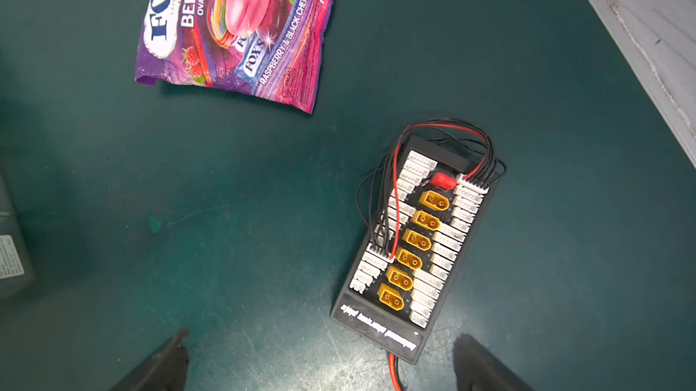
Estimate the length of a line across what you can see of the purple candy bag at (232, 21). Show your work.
Actual size ≈ 14.2 cm
Edges: (147, 6), (322, 37)
Size in the image = √((322 - 147)² + (37 - 6)²) = 178 px
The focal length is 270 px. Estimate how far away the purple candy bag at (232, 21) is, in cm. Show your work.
Distance from the camera = focal length × actual size / size in the image = 270 × 14.2 / 178 = 21.5 cm
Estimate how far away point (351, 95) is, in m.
0.222
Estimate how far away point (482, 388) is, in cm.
7.9
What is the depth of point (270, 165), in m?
0.227
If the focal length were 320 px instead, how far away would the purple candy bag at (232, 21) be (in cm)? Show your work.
Distance from the camera = focal length × actual size / size in the image = 320 × 14.2 / 178 = 25.5 cm
